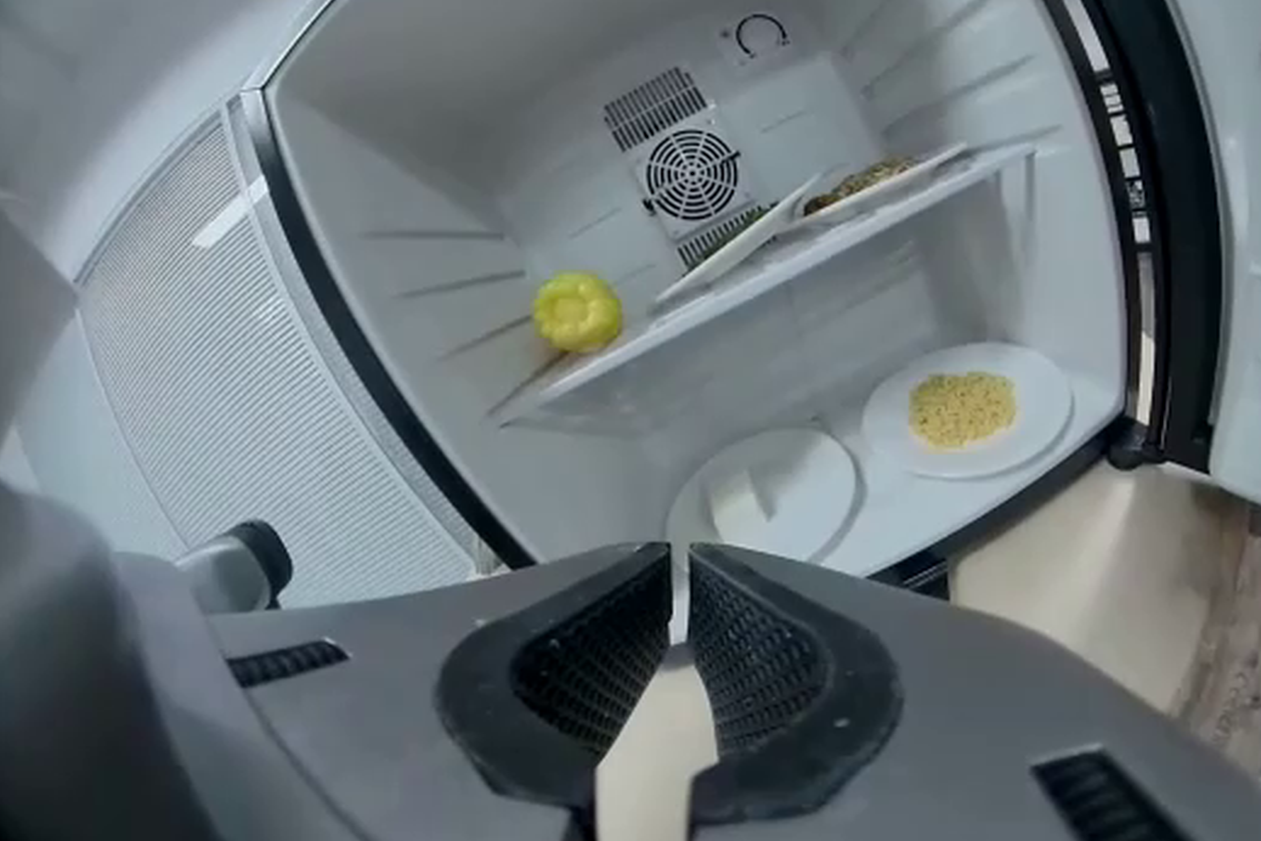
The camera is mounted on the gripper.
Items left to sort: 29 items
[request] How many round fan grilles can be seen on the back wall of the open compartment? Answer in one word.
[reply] One
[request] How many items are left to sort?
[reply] 29 items
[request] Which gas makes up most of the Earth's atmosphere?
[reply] Nitrogen
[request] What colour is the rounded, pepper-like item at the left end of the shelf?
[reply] It is yellow-green.
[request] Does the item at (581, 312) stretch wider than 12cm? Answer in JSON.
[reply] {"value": false}
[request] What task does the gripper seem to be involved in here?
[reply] Handling food in a fridge
